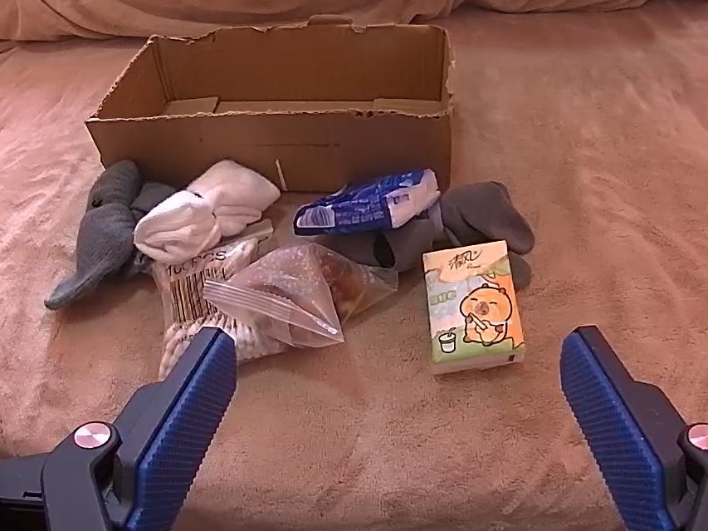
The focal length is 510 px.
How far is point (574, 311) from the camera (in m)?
0.27
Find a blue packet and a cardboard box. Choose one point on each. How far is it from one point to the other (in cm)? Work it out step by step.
Blue packet: pixel (385, 202), depth ≈ 25.8 cm
Cardboard box: pixel (228, 86), depth ≈ 41.4 cm
Offset in the image plane ≈ 16.8 cm
Depth offset = 41.4 - 25.8 = 15.6 cm
Straight-line distance = √(offset in the image plane² + depth offset²) = √(16.8² + 15.6²) = 22.9 cm
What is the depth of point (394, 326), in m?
0.28
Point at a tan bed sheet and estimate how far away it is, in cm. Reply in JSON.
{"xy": [685, 172], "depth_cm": 34.7}
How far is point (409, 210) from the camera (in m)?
0.27
